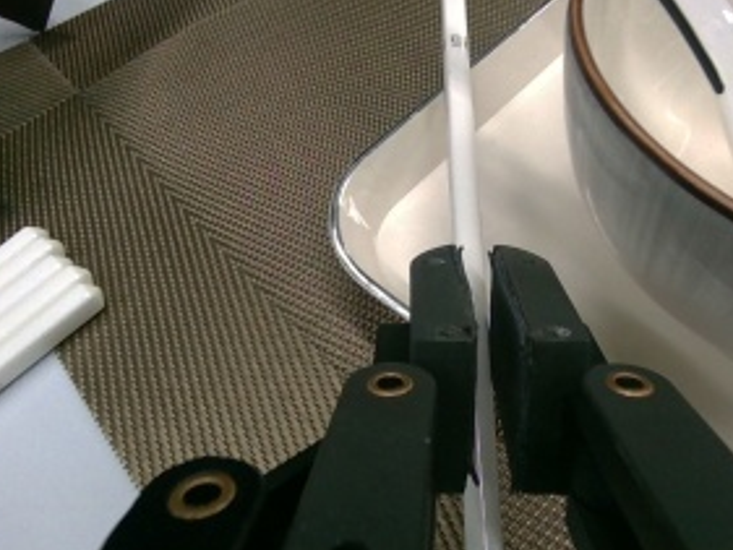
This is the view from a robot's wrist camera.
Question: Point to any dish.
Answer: (400, 215)

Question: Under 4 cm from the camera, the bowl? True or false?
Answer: False.

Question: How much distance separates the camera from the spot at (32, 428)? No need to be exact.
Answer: 15 cm.

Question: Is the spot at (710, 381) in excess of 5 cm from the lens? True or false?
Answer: True.

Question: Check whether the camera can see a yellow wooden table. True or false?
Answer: False.

